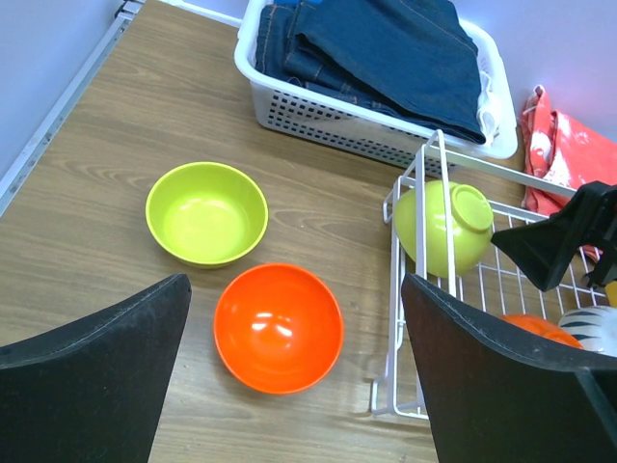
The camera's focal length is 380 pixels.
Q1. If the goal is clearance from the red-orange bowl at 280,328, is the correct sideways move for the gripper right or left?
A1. Right.

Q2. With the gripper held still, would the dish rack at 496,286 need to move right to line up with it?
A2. No.

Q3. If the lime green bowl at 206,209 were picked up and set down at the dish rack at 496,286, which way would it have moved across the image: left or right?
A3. Right.

